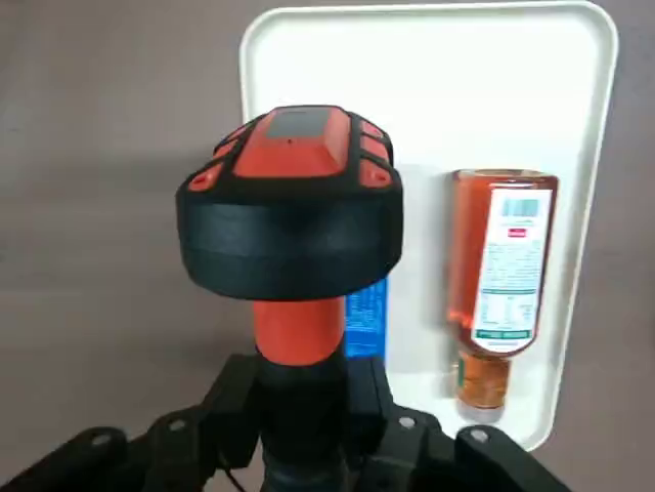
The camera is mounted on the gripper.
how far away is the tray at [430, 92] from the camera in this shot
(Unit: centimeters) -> Relative to the camera, the tray at [430, 92] sits at a depth of 29.3 centimeters.
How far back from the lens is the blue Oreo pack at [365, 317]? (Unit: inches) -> Along the camera's viewing axis, the blue Oreo pack at [365, 317] is 11.2 inches out.
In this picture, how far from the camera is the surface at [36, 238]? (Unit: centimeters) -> The surface at [36, 238] is at a depth of 34.0 centimeters.
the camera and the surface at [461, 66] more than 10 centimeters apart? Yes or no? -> yes
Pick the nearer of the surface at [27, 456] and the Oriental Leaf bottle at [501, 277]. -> Of the surface at [27, 456] and the Oriental Leaf bottle at [501, 277], the one in front from the camera's view is the Oriental Leaf bottle at [501, 277].
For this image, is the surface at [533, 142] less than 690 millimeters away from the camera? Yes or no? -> yes
